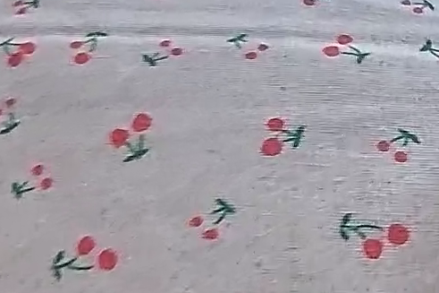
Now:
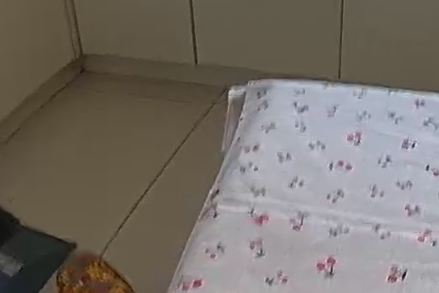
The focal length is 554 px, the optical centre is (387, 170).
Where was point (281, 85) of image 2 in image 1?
out of view
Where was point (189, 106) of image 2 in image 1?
out of view
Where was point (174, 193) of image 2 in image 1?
hidden
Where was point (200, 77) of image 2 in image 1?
out of view
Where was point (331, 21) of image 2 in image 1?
out of view
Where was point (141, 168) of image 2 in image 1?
hidden
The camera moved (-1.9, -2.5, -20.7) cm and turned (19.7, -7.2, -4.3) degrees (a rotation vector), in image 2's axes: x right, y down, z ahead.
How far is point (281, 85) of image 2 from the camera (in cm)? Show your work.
Same point in image 1: out of view, so can't triangulate
Depth by eye ≈ 55.0 cm
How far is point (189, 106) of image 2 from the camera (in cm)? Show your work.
Same point in image 1: out of view, so can't triangulate
Depth by eye ≈ 129.2 cm
